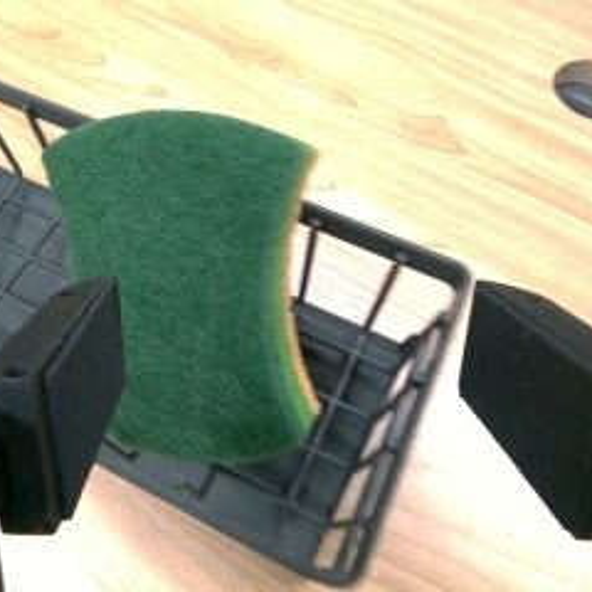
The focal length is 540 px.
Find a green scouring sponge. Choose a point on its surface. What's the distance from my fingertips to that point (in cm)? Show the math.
Where the fingertips would meet: pixel (290, 327), depth: about 11.2 cm
Green scouring sponge: pixel (178, 181), depth: about 14.0 cm
Ahead = object depth - fingertip depth = 14.0 - 11.2 = 2.8 cm
Right of the fingertips: about -2.7 cm
Down from the fingertips: about -3.6 cm
Distance = sqrt(ahead^2 + right^2 + down^2) = sqrt(2.8^2 + (-2.7)^2 + (-3.6)^2) = 5.3 cm
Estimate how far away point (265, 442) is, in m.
0.152
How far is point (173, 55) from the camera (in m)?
0.331
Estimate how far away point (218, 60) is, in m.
0.329
